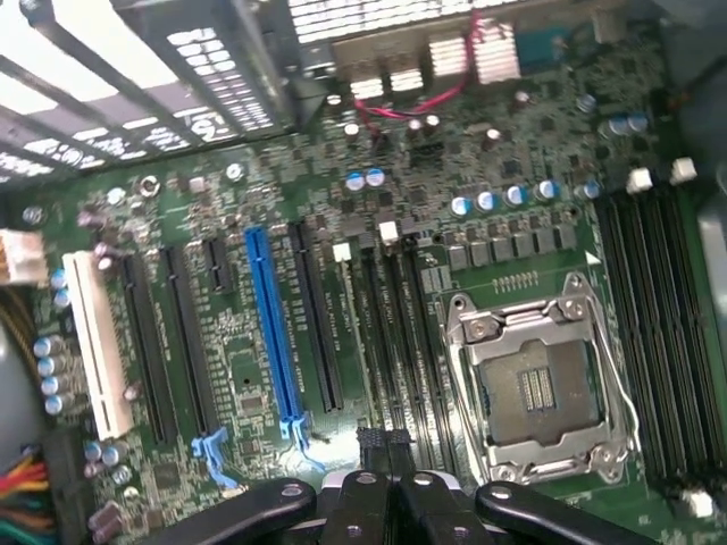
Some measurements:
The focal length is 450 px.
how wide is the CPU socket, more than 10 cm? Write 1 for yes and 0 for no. 0
